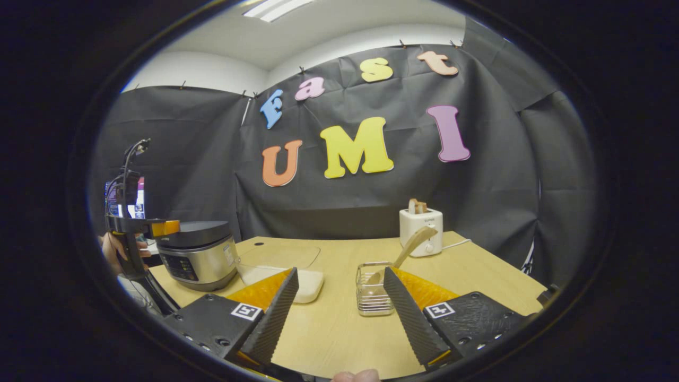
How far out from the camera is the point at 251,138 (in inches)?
44.55

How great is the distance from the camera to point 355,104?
0.808 metres

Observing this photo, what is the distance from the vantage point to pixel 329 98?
880mm

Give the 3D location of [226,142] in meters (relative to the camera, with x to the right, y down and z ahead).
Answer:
(-0.838, -0.551, 1.060)

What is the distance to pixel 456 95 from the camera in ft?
1.757

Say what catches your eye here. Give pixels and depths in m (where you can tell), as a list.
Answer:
- white toaster (419, 222): 0.514 m
- chopstick holder (373, 289)
- wooden spoon (411, 245): 0.248 m
- rice cooker (199, 254): 0.296 m

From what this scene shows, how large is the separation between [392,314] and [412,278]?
241 millimetres

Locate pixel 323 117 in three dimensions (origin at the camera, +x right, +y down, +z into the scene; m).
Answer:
(-0.076, -0.586, 0.895)

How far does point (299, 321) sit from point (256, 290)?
259 mm

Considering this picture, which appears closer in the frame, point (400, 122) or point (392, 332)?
point (392, 332)

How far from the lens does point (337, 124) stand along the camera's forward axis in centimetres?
85.4

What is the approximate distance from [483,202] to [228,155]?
5.360ft

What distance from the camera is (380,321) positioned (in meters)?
0.251

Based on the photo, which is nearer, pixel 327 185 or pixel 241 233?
pixel 327 185

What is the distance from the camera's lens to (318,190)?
0.909 metres

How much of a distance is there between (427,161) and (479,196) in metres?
0.313

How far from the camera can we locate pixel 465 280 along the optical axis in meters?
0.314

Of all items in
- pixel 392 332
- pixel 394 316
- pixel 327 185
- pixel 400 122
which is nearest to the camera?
pixel 392 332
